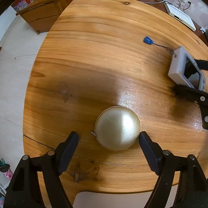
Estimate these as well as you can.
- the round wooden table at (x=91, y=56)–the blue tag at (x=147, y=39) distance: 0.087 m
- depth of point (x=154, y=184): 0.121 m
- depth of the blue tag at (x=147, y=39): 0.113 m
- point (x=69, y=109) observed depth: 0.113 m
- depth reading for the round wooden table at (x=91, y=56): 0.113 m
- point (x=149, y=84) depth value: 0.116 m
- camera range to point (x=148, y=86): 0.116 m
